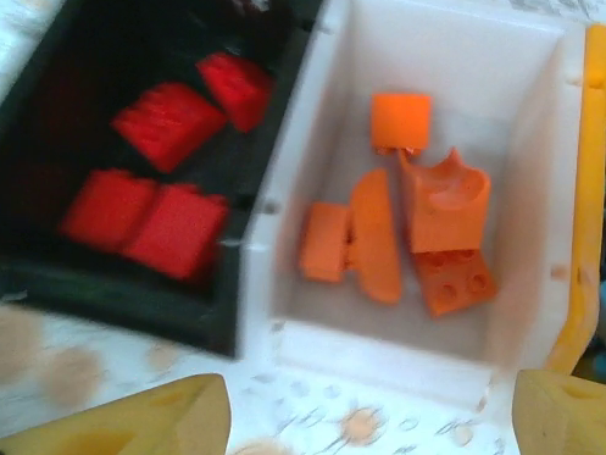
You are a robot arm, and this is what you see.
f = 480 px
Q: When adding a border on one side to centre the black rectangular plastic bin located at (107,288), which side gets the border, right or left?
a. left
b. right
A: a. left
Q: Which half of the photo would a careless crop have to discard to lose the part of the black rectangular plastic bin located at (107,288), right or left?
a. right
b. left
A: b. left
